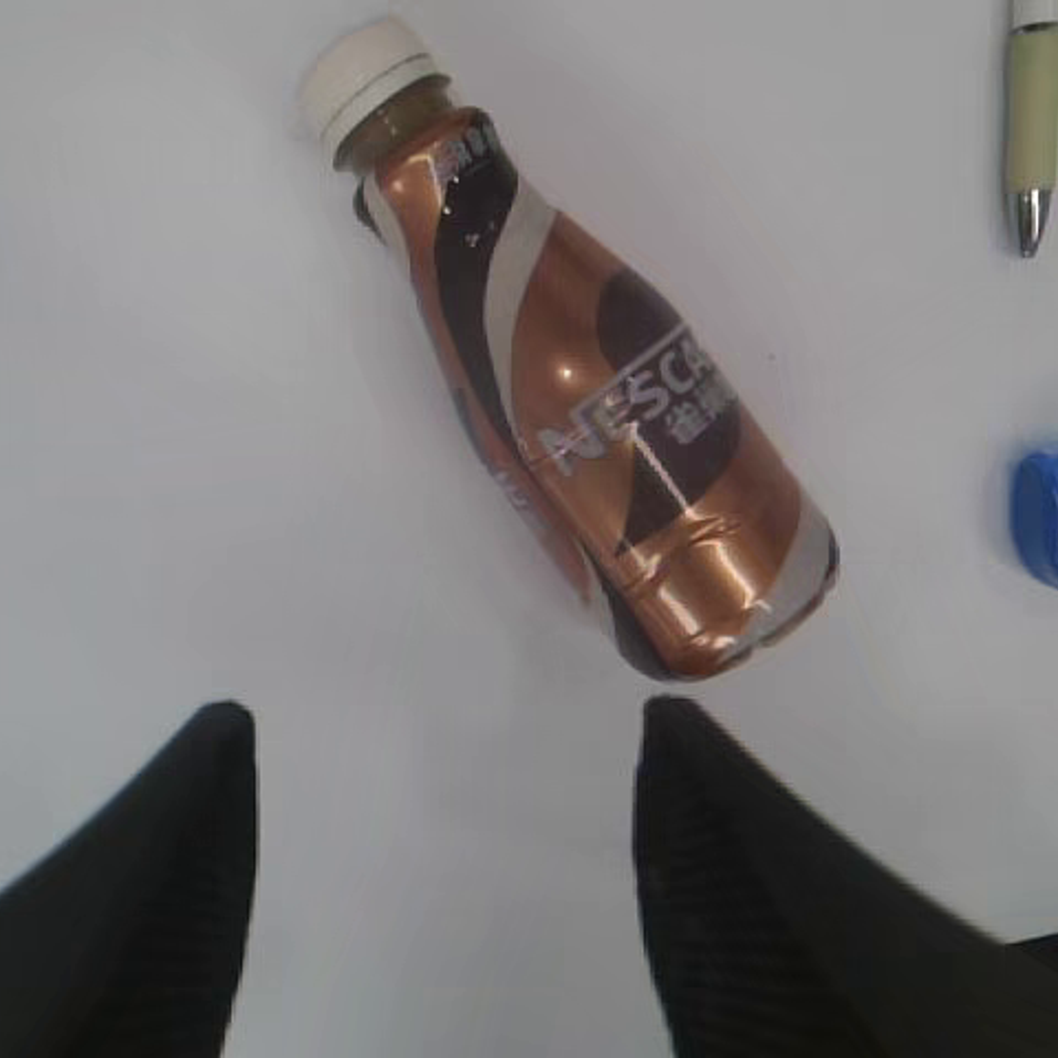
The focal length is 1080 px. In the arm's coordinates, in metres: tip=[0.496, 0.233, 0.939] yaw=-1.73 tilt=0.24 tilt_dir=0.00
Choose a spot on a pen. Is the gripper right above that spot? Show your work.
Pen: pixel (1032, 155)
Where the gripper would land: (461, 530)
Gap right in the picture: about 0.139 m
Gap up in the picture: about 0.095 m
Picture right, in the arm's axes = (cos(yaw), sin(yaw)) = (cos(-1.73), sin(-1.73)) = (-0.159, -0.987)
Picture up, in the arm's axes = (-sin(yaw), cos(yaw)) = (0.987, -0.159)
Move = gap right * picture right + gap up * picture up = 0.139 * (-0.159, -0.987) + 0.095 * (0.987, -0.159) = (0.072, -0.152) m
Target = tip + move = (0.496, 0.233) + (0.072, -0.152) = (0.568, 0.081) m
Length of the move = sqrt(0.072^2 + (-0.152)^2) = 0.168 m
Lined up (within 0.02 m)? 0.168 >= 0.02, so no
